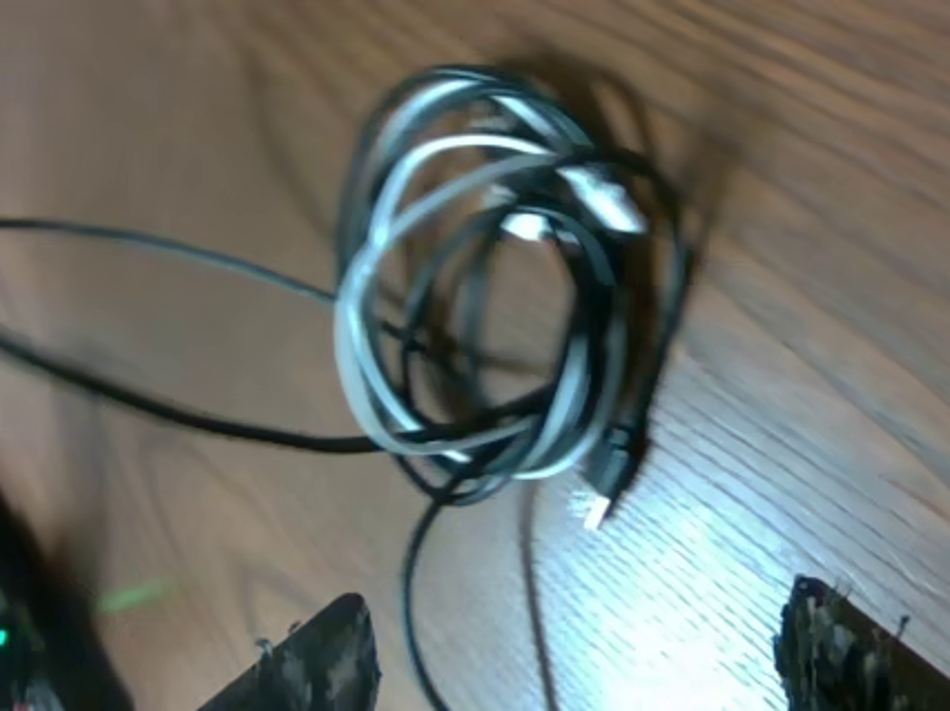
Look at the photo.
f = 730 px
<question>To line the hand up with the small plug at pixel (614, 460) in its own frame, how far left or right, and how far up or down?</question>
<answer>right 16 mm and down 40 mm</answer>
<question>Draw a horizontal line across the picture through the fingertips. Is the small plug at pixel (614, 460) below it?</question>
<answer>no</answer>
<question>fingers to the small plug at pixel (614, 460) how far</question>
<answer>133 mm</answer>
